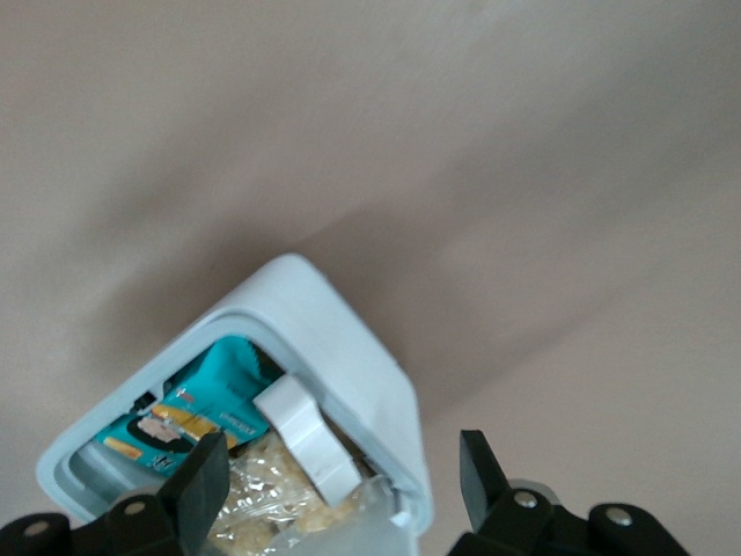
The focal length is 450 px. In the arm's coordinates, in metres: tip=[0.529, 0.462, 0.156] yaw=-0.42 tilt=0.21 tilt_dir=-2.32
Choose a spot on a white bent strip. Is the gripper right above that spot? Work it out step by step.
White bent strip: pixel (303, 446)
Spot straight below the gripper: (353, 392)
Gap right in the image ≈ -0.018 m
Gap up in the image ≈ -0.013 m
Image right, in the arm's axes = (cos(yaw), sin(yaw)) = (cos(-0.42), sin(-0.42)) = (0.913, -0.408)
Image up, in the arm's axes = (-sin(yaw), cos(yaw)) = (0.408, 0.913)
Move = gap right × image right + gap up × image up = -0.018 × (0.913, -0.408) + (-0.013) × (0.408, 0.913) = (-0.022, -0.005) m
Goal = tip + move = (0.529, 0.462) + (-0.022, -0.005) = (0.507, 0.457) m
Distance to move = √((-0.022)² + (-0.005)²) = 0.023 m
Lined up (within 0.02 m)? 0.023 ≥ 0.02, so no
